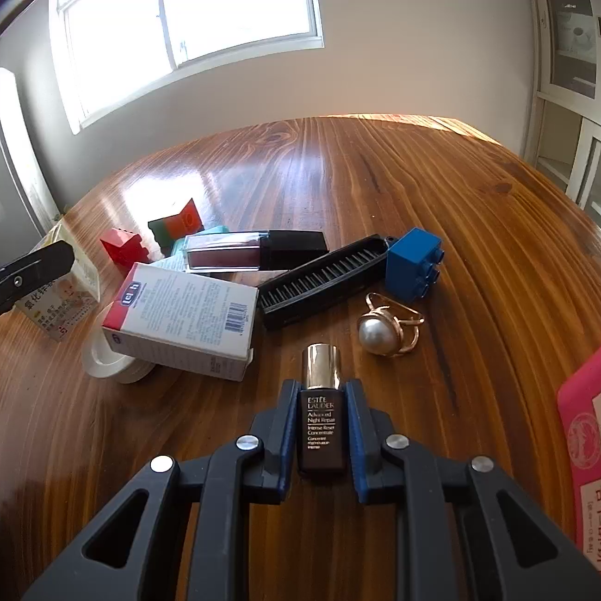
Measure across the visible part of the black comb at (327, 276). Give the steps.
True size ≈ 3.0 cm
Opposite edges: (319, 257), (339, 301)
Apparent size = √((339 − 319)² + (301 − 257)²) = 48 px
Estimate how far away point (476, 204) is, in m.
0.237
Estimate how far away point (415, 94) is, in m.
0.860
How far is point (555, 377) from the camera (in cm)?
11.9
